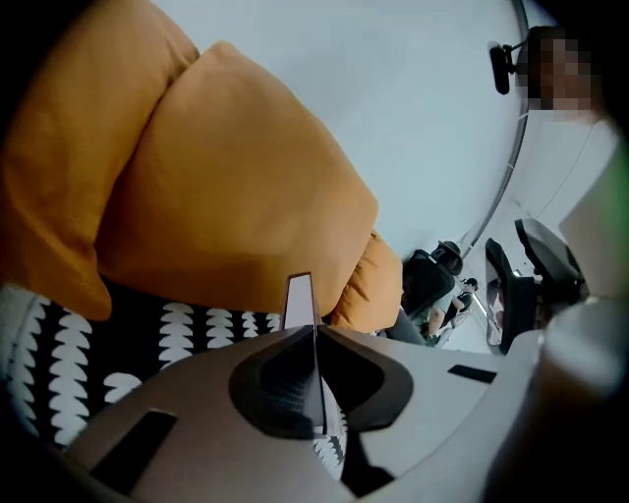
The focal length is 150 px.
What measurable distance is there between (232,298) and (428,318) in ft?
4.452

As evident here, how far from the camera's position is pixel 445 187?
701 mm

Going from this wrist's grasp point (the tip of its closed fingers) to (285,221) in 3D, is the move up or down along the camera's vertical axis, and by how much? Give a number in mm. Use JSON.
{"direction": "up", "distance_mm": 93}

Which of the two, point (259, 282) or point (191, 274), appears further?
point (259, 282)

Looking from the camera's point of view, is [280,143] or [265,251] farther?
[265,251]

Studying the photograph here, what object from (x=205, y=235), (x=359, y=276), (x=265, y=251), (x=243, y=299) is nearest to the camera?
(x=205, y=235)

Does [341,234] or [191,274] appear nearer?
[191,274]

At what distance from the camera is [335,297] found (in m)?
0.345

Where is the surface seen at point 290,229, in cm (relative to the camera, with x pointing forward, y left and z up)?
(19.7, 3.3, 3.1)

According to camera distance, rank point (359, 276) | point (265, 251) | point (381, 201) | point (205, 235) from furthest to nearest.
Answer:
point (381, 201) > point (359, 276) > point (265, 251) > point (205, 235)

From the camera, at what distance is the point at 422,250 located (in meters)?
1.160

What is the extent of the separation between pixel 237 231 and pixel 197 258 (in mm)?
62

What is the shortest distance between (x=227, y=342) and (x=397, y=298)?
587 millimetres

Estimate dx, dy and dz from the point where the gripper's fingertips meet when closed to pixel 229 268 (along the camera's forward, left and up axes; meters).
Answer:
(0.068, 0.120, 0.032)

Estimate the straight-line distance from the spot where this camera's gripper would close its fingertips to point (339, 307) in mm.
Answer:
286

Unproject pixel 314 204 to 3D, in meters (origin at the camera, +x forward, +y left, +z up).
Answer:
(0.207, -0.001, 0.068)

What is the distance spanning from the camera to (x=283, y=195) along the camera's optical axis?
17.2 cm

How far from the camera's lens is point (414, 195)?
0.663 metres

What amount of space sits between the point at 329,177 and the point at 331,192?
2.3 cm

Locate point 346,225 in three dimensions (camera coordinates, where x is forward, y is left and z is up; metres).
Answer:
(0.272, -0.060, 0.050)

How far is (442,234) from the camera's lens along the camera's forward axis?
48.54 inches

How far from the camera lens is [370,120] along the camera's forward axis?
1.130 feet

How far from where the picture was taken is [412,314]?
3.427 ft

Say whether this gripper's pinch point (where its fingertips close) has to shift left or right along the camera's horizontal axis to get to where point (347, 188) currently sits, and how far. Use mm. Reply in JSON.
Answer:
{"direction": "right", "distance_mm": 50}

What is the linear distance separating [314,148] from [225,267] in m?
0.199

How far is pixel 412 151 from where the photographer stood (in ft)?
1.523

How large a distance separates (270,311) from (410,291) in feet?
4.144
